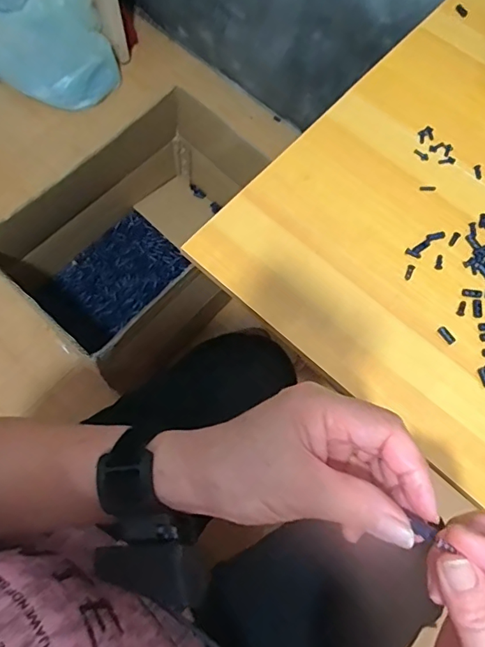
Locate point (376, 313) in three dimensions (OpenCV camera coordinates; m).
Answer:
(0.136, -0.011, 0.497)

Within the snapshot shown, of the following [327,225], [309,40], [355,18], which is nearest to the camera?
[327,225]

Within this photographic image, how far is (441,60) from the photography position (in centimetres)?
59.6

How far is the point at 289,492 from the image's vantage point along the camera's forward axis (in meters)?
0.257

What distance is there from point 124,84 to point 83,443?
1.095m

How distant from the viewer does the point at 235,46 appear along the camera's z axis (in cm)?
105.3

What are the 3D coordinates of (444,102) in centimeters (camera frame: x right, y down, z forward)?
(24.6, -27.0, 58.0)

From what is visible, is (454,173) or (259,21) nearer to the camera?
(454,173)

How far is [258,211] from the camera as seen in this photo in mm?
511

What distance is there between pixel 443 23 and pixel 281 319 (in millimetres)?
471

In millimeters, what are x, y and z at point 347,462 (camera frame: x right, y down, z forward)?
(61, 81, 294)

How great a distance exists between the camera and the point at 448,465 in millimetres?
450

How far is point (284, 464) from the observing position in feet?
0.831

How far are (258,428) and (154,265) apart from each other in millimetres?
780

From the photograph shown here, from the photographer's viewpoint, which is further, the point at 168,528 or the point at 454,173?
the point at 454,173

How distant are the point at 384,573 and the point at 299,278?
276 millimetres

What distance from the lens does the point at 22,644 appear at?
244 mm

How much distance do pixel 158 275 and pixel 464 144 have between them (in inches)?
24.25

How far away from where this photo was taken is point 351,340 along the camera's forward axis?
0.490m

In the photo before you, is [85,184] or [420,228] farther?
[85,184]

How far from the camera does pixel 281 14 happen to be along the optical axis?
0.897 metres

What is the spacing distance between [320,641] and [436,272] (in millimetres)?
358

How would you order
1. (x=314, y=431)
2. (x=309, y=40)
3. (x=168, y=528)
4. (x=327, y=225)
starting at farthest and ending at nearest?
(x=309, y=40)
(x=327, y=225)
(x=168, y=528)
(x=314, y=431)
